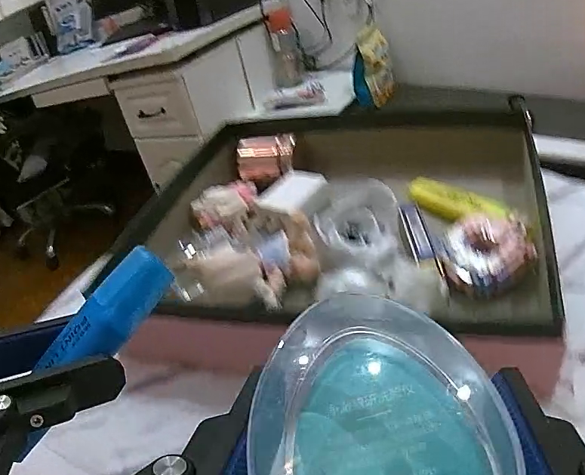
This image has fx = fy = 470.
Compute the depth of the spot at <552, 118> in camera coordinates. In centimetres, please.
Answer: Looks like 103.7 centimetres.
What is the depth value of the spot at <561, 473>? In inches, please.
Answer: It's 2.5 inches away.
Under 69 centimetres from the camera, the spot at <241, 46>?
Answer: No
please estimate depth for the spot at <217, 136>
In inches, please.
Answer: About 16.7 inches.
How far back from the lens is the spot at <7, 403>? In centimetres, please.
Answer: Estimated at 12.0 centimetres.
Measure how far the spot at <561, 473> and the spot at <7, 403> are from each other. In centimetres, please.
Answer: Straight line: 14.8 centimetres.
